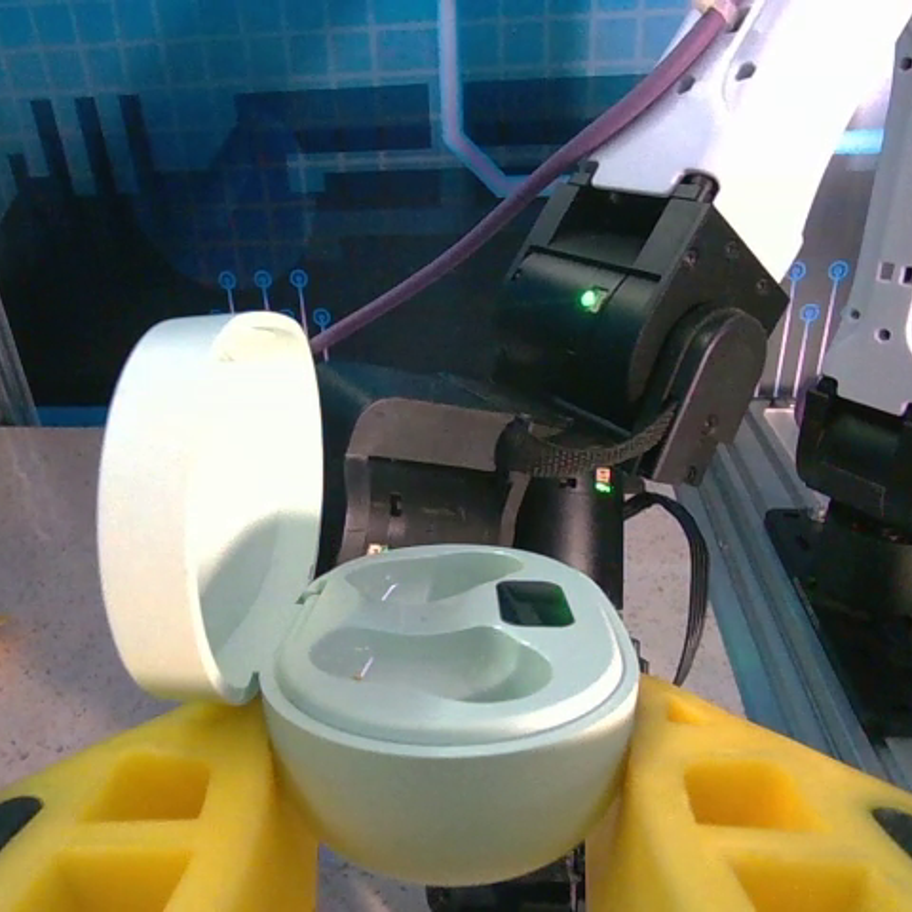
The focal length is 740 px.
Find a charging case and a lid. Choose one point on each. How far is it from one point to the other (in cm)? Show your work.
Charging case: at (447, 688), depth: about 7.3 cm
Lid: at (185, 616), depth: about 6.2 cm
Difference in the image plane: about 2.4 cm
Depth difference = 7.3 - 6.2 = 1.1 cm
Distance = sqrt(difference in the image plane^2 + depth difference^2) = sqrt(2.4^2 + 1.1^2) = 2.6 cm
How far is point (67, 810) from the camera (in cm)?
6.0
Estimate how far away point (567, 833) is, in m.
0.07
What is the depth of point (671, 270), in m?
0.20
